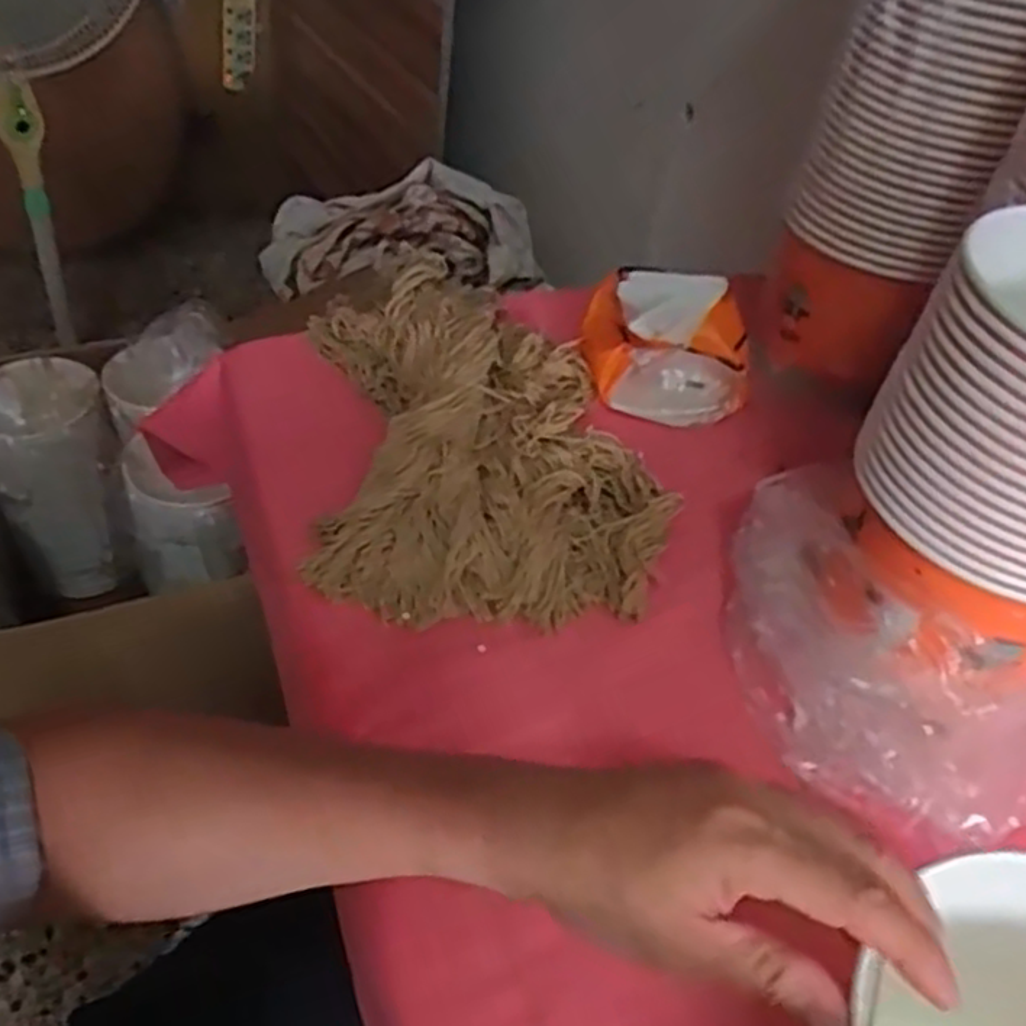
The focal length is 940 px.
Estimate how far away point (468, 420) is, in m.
0.66
